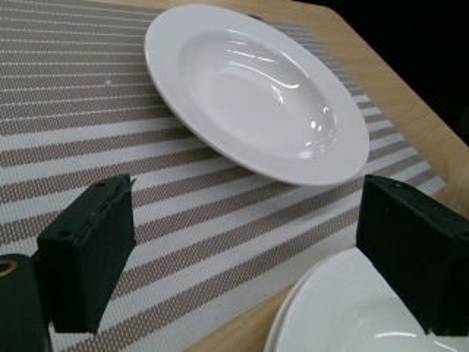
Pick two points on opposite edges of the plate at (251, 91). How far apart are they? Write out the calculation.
Actual size: about 20.0 cm
Edges: (151, 22), (360, 169)
Size in pixels = sqrt((360 - 151)^2 + (169 - 22)^2) = 256 px
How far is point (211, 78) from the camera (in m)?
0.290
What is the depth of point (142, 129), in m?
0.230
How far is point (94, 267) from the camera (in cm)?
7.1
